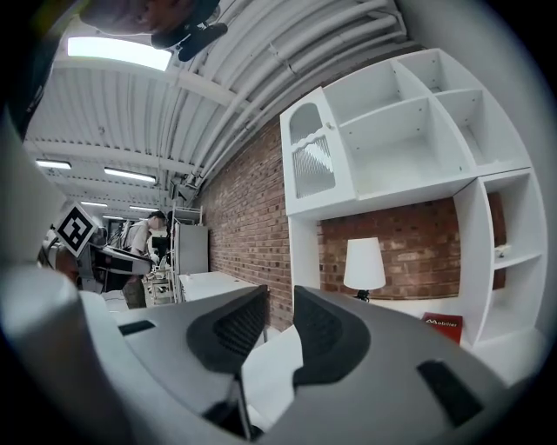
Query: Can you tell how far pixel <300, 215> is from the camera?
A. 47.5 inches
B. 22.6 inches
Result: B. 22.6 inches
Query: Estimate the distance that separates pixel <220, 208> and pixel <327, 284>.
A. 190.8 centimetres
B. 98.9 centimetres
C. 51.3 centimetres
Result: A. 190.8 centimetres
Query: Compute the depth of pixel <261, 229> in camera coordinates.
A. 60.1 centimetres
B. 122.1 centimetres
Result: B. 122.1 centimetres
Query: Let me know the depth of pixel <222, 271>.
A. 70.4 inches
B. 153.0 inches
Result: A. 70.4 inches
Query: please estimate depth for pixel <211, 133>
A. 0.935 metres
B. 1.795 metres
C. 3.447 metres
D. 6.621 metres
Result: B. 1.795 metres
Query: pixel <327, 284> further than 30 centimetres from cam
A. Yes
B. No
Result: A. Yes
